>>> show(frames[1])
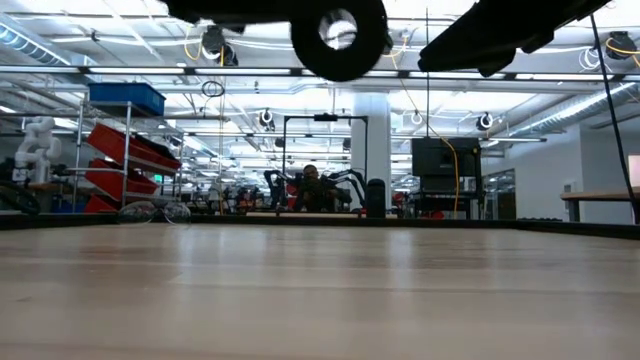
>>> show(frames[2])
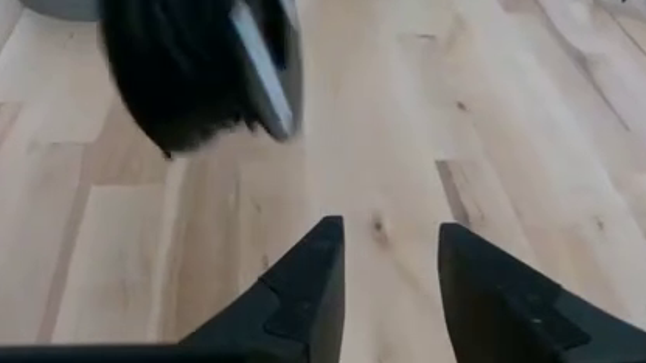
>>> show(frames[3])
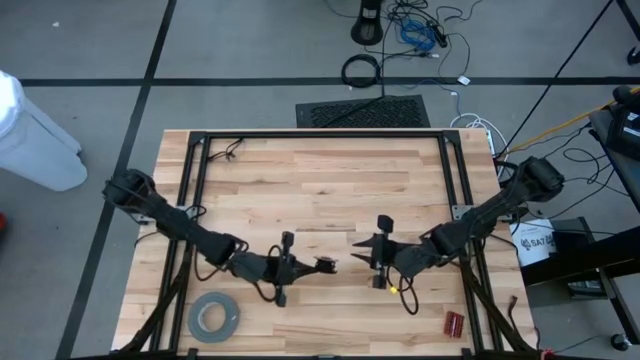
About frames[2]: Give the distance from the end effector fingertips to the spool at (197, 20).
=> 3.2 inches.
